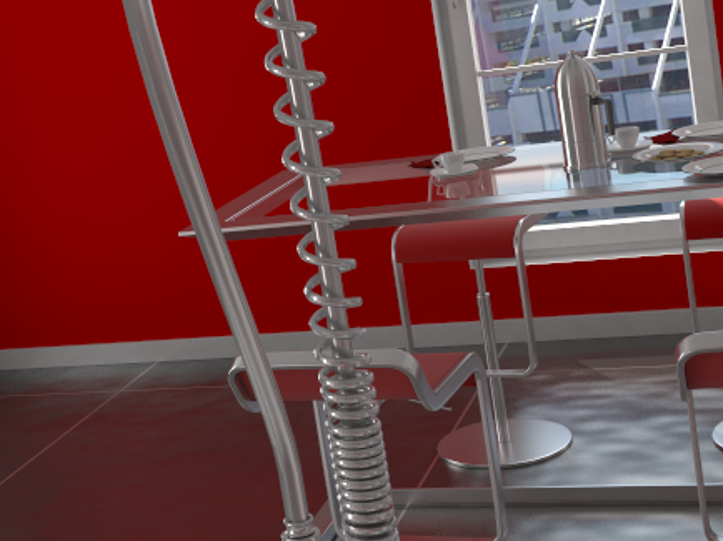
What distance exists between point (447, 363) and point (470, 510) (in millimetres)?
1279

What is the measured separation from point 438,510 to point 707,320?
176 centimetres

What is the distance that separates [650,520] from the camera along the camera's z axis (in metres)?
4.07

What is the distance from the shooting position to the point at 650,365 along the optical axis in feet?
17.6

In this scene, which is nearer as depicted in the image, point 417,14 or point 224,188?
point 417,14

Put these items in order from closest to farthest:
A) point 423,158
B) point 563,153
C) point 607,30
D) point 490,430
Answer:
point 490,430, point 563,153, point 423,158, point 607,30

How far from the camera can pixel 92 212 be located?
625 cm

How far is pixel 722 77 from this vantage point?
5424 millimetres

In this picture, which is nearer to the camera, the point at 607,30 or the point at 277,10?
the point at 277,10

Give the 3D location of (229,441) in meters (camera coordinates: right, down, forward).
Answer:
(-0.46, 0.59, 5.16)

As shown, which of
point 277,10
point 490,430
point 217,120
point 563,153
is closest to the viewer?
point 277,10

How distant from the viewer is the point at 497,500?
129 inches

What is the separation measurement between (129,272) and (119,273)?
49mm

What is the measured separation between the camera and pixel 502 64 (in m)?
5.74

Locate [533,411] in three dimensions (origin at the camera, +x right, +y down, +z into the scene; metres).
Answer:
(0.56, 0.46, 5.04)

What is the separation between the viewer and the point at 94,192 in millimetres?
6220

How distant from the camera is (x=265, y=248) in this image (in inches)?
239

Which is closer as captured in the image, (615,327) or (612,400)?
(612,400)

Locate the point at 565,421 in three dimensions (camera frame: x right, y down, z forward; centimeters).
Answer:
(65, 48, 491)

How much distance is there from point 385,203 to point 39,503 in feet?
6.25

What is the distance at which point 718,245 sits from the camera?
5.66m

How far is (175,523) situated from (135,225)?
2008 millimetres

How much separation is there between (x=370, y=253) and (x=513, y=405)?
1078 mm
